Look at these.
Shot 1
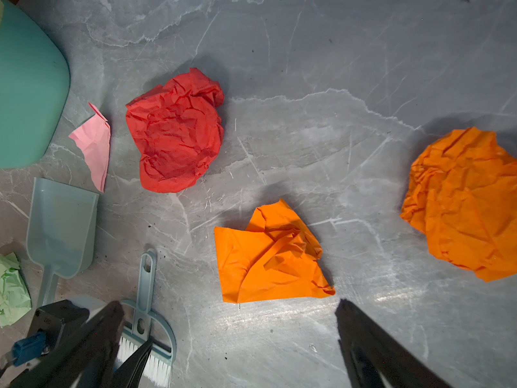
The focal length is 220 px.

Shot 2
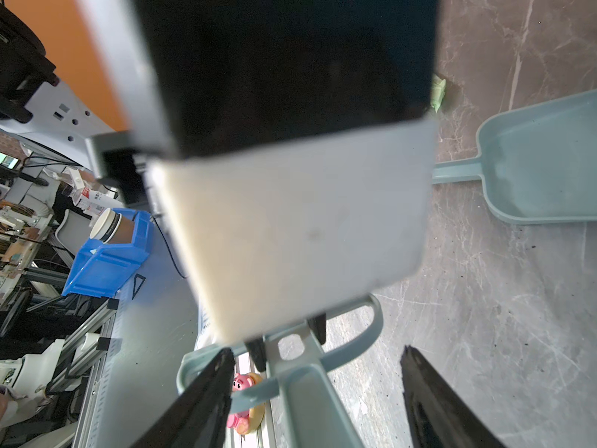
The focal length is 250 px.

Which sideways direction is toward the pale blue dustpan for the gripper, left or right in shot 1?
Left.
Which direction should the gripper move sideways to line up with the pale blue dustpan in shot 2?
Right.
